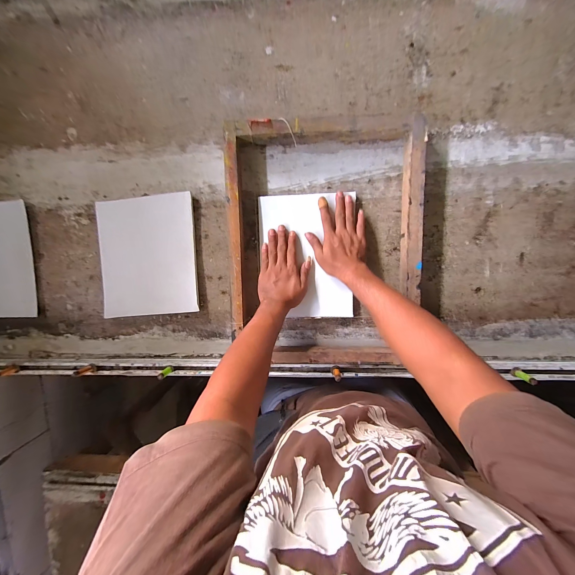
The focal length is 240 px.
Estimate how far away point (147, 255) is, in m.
0.557
